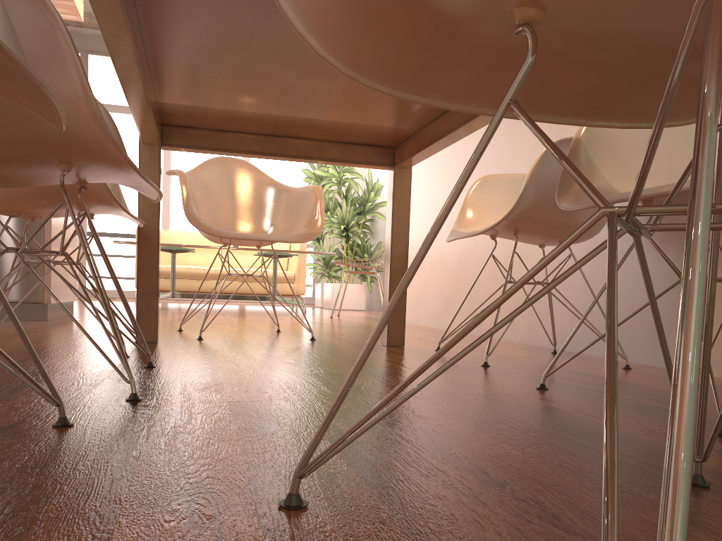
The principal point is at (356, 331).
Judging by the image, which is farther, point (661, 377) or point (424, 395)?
point (661, 377)

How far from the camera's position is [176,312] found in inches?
194

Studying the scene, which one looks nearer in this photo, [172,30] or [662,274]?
[172,30]

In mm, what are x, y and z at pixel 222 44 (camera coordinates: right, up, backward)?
(-316, 677, -1470)

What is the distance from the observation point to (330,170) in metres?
6.93

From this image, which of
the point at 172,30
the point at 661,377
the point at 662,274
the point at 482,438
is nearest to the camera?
the point at 482,438

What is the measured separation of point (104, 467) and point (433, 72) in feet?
1.83

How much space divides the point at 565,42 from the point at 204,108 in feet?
5.48

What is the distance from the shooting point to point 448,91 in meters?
0.63

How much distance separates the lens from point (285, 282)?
6802 mm

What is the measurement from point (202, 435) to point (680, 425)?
0.76 meters

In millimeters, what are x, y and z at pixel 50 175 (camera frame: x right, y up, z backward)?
(-619, 316, -1259)

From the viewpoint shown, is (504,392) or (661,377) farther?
(661,377)

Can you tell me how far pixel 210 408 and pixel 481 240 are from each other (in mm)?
2606

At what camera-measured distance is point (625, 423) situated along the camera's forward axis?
1099 millimetres

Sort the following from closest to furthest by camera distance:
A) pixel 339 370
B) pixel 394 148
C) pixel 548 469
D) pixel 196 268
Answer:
pixel 548 469 < pixel 339 370 < pixel 394 148 < pixel 196 268

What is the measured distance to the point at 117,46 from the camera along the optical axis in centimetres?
130

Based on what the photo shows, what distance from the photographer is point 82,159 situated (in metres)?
1.18

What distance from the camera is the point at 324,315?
5370 mm

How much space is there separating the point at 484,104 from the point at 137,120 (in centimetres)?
153

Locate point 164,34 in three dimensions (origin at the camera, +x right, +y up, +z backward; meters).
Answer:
(-0.44, 0.68, -1.42)

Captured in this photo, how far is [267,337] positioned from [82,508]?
2180mm

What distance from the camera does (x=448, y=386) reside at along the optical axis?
4.80 ft
